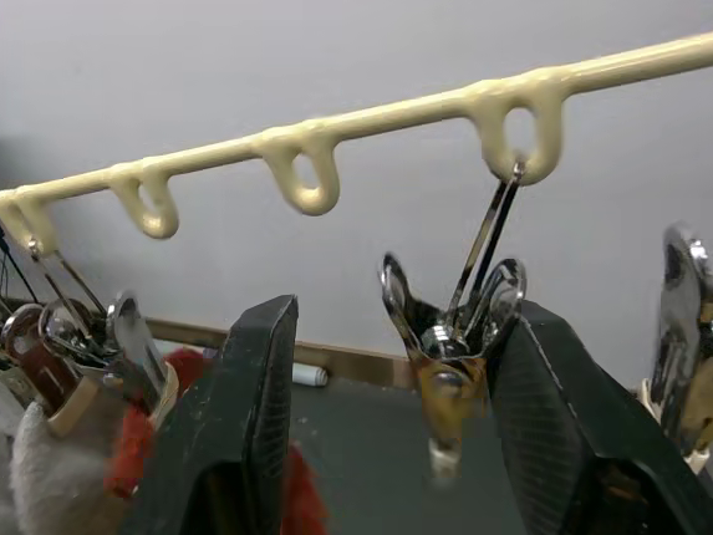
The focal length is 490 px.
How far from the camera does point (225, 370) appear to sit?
0.240 ft

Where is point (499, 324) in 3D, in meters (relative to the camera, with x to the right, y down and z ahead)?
(0.026, 0.010, 0.089)

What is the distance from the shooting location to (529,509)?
0.255 ft

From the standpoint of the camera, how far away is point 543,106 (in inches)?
3.95

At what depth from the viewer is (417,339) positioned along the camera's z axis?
0.097 metres

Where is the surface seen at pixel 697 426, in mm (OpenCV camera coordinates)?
(80, 37, 116)

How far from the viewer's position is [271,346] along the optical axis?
3.08 inches

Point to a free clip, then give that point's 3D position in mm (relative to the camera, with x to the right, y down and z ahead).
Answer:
(448, 335), at (18, 13, 95)

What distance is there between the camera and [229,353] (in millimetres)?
77

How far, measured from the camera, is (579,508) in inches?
2.58

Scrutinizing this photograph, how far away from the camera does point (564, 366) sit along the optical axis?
2.88 inches
